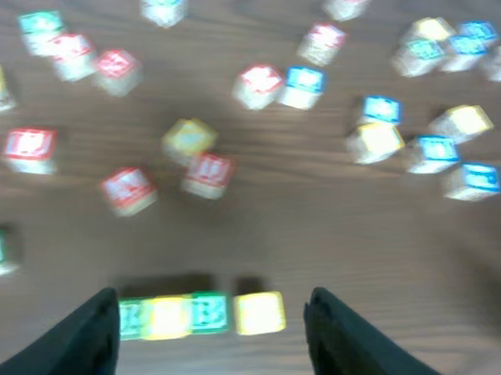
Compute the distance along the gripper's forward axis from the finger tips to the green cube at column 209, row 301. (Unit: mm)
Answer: 131 mm.
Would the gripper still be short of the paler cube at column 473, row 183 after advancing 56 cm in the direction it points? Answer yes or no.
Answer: No.
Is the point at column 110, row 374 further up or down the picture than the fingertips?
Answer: Down.
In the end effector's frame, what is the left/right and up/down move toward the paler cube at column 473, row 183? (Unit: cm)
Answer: Right 26.7 cm / down 7.4 cm.
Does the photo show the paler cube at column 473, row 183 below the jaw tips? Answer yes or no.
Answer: No.
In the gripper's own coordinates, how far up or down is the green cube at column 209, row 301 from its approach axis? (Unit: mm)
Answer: Down 128 mm.
